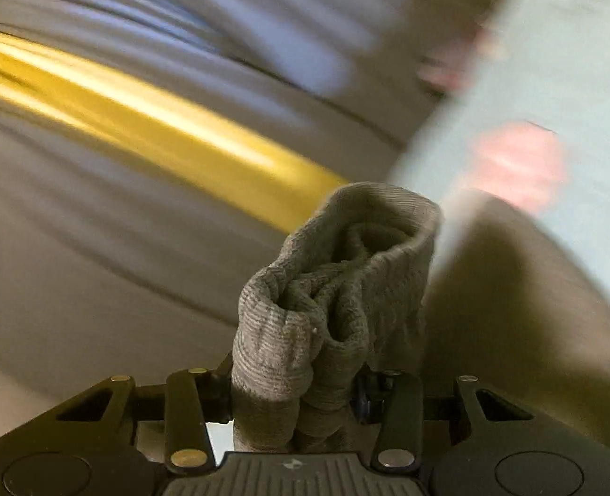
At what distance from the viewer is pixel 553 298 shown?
0.186 m

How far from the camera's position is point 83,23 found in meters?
0.974

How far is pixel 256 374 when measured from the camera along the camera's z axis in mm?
90

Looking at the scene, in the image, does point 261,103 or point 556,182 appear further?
point 261,103

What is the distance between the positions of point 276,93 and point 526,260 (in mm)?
1107

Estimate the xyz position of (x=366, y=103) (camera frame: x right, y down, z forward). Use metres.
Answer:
(0.231, -0.545, 1.232)

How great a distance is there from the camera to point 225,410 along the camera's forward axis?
0.094m

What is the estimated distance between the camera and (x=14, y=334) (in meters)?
1.481

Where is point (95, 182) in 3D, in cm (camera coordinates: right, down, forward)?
(-83.3, -27.8, 121.4)

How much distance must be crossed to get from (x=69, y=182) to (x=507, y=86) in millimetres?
1487

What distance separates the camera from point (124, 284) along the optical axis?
1.395m

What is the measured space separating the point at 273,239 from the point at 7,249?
4.417ft

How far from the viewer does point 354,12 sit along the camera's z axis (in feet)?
3.691

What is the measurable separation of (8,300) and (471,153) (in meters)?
2.102

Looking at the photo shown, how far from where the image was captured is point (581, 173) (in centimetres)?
23.0

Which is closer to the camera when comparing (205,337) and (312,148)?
(312,148)

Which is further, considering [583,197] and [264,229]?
[264,229]
